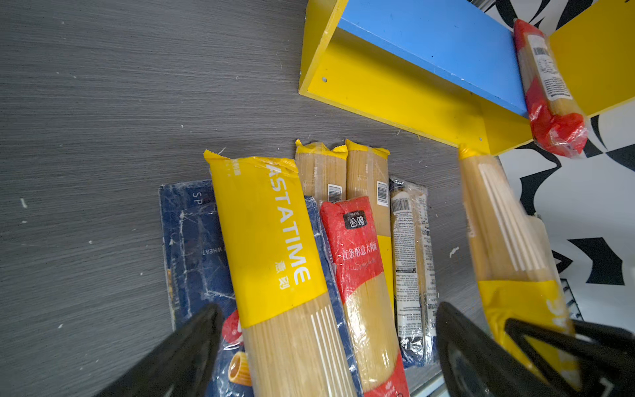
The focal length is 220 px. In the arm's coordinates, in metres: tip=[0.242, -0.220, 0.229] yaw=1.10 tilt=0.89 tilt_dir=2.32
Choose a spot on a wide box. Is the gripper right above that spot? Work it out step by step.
Wide box: at (192, 241)
Where the gripper would land: (274, 298)
Error right in the picture ≈ -0.069 m
Error up in the picture ≈ 0.043 m
Picture right, in the arm's axes = (cos(yaw), sin(yaw)) = (cos(1.10), sin(1.10)) = (0.454, 0.891)
Picture up, in the arm's axes = (-sin(yaw), cos(yaw)) = (-0.891, 0.454)
Move = error right × picture right + error up × picture up = -0.069 × (0.454, 0.891) + 0.043 × (-0.891, 0.454) = (-0.070, -0.042) m
New position = tip + move = (0.242, -0.220) + (-0.070, -0.042) = (0.172, -0.262) m
Distance to move = √((-0.070)² + (-0.042)²) = 0.082 m
Lined up (within 0.02 m)? 0.082 ≥ 0.02, so no
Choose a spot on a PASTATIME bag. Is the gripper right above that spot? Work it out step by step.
PASTATIME bag: at (275, 241)
Where the gripper would land: (274, 298)
Error right in the picture ≈ -0.002 m
Error up in the picture ≈ 0.045 m
Picture right, in the arm's axes = (cos(yaw), sin(yaw)) = (cos(1.10), sin(1.10)) = (0.454, 0.891)
Picture up, in the arm's axes = (-sin(yaw), cos(yaw)) = (-0.891, 0.454)
Move = error right × picture right + error up × picture up = -0.002 × (0.454, 0.891) + 0.045 × (-0.891, 0.454) = (-0.041, 0.019) m
New position = tip + move = (0.242, -0.220) + (-0.041, 0.019) = (0.201, -0.201) m
Distance to move = √((-0.041)² + 0.019²) = 0.045 m
Lined up (within 0.02 m)? 0.045 ≥ 0.02, so no
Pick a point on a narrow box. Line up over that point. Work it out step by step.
Narrow box: at (317, 223)
Where the gripper would land: (274, 298)
Error right in the picture ≈ 0.053 m
Error up in the picture ≈ 0.071 m
Picture right, in the arm's axes = (cos(yaw), sin(yaw)) = (cos(1.10), sin(1.10)) = (0.454, 0.891)
Picture up, in the arm's axes = (-sin(yaw), cos(yaw)) = (-0.891, 0.454)
Move = error right × picture right + error up × picture up = 0.053 × (0.454, 0.891) + 0.071 × (-0.891, 0.454) = (-0.039, 0.079) m
New position = tip + move = (0.242, -0.220) + (-0.039, 0.079) = (0.203, -0.141) m
Distance to move = √((-0.039)² + 0.079²) = 0.088 m
Already lined up (within 0.02 m)? 0.088 ≥ 0.02, so no
